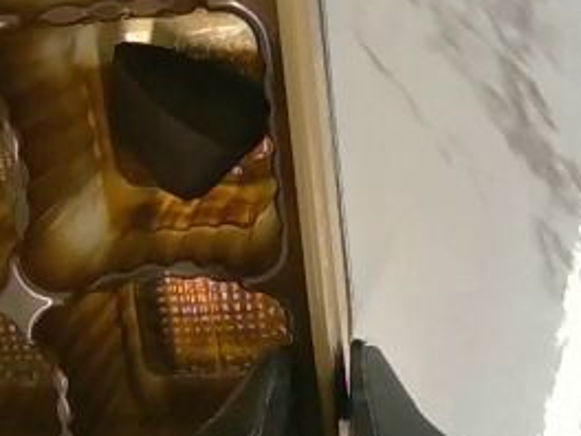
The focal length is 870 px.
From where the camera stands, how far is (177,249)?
0.17m

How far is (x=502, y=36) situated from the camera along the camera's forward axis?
0.17m

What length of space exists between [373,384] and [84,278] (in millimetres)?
71

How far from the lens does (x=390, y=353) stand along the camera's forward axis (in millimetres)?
194

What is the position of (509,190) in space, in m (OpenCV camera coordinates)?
(0.046, -0.006, 0.181)

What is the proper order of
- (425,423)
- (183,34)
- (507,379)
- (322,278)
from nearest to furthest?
(425,423), (322,278), (183,34), (507,379)

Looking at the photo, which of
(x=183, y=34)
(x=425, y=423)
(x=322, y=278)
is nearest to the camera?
(x=425, y=423)

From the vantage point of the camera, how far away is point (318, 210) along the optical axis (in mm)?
137

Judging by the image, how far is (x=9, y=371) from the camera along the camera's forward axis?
174mm

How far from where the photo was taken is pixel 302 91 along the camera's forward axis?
0.13 m

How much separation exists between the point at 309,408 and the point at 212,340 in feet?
0.13

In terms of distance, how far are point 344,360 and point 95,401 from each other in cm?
5.4

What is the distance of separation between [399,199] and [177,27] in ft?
0.19

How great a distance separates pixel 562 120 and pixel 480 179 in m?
0.02

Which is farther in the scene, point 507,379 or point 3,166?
point 507,379

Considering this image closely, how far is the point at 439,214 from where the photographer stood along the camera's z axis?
0.604 feet

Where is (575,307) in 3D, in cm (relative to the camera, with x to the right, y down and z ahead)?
(6.3, 2.0, 18.7)

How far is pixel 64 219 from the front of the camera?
0.563ft

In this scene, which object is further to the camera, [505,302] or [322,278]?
[505,302]

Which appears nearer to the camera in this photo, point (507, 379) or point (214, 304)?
point (214, 304)

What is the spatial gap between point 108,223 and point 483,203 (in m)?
0.08

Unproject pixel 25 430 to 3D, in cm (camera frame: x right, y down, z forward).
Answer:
(-5.1, 4.1, 16.8)

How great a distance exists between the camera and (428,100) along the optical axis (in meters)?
0.18
